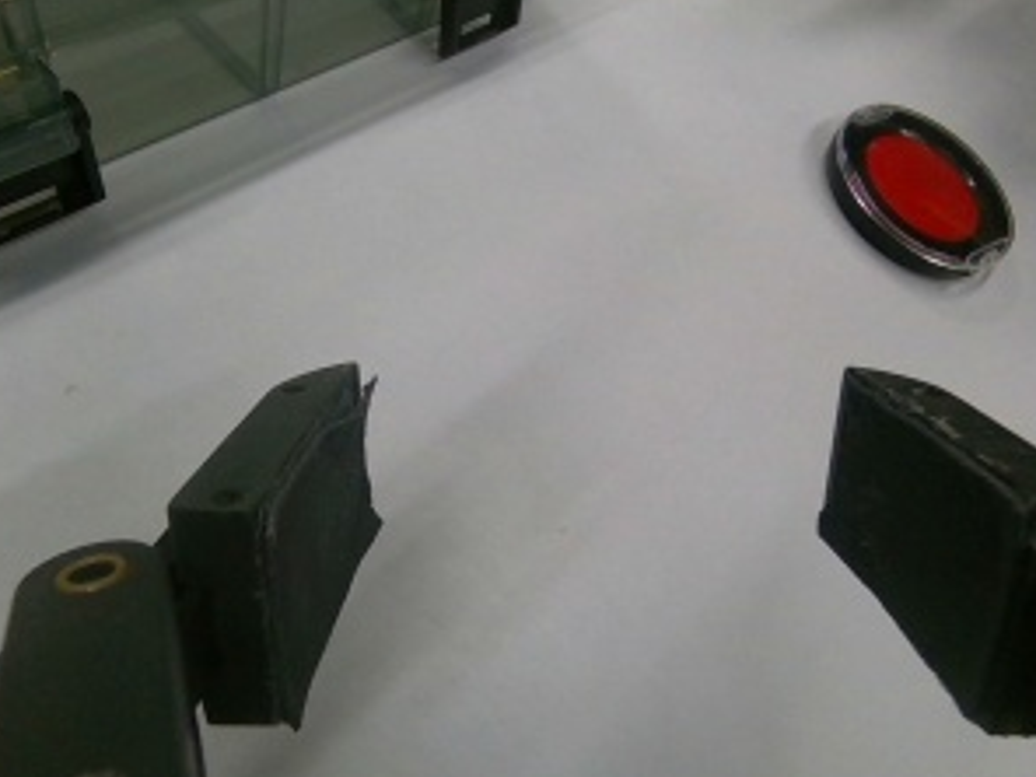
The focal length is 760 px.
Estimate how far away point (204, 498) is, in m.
0.07
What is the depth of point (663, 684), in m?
0.14
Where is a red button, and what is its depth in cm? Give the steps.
Location: (925, 190)
Endpoints: (875, 140), (971, 236)
Size in pixels = √((971 - 875)² + (236 - 140)²) = 136 px
Physical size ≈ 4.1 cm
Depth = focal length × physical size / size in pixels = 760 × 4.1 / 136 = 22.9 cm
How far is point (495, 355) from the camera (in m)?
0.16
